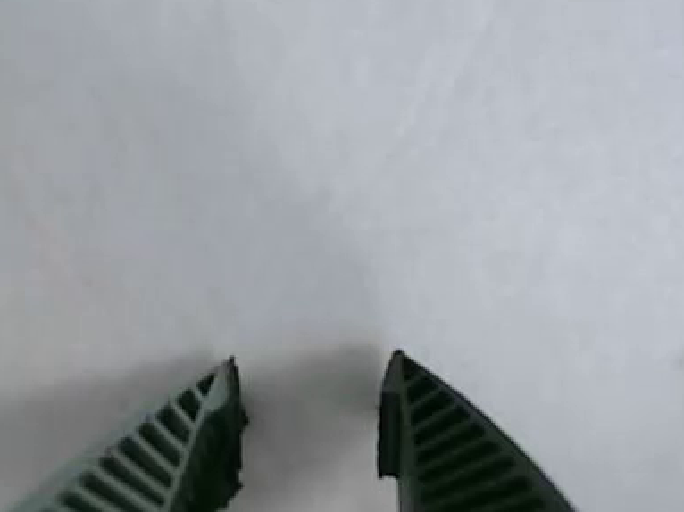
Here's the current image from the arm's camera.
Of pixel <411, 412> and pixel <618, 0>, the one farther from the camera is pixel <618, 0>.
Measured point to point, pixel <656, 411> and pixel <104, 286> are 9.6 centimetres apart.
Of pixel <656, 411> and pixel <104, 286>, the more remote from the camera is pixel <656, 411>.
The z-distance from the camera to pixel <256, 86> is 12.8 centimetres.
